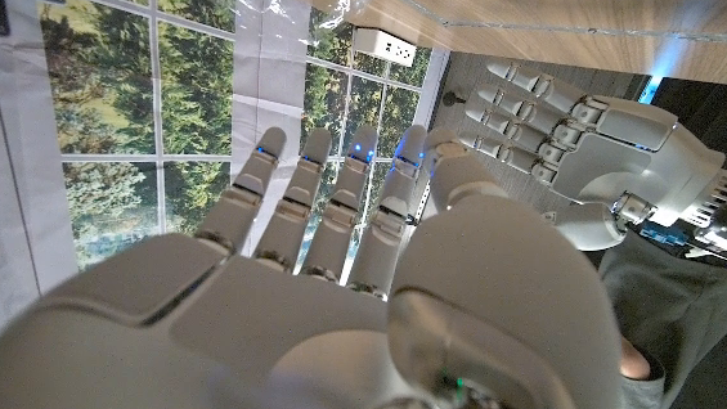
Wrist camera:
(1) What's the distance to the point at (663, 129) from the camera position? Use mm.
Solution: 235 millimeters
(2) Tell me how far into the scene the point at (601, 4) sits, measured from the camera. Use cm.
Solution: 26 centimeters
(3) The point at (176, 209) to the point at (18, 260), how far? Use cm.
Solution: 20 centimeters
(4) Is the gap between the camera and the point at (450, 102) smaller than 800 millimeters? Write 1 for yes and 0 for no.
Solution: 0
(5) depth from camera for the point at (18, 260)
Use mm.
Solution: 404 millimeters
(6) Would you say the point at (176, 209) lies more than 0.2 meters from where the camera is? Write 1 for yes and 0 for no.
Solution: 1
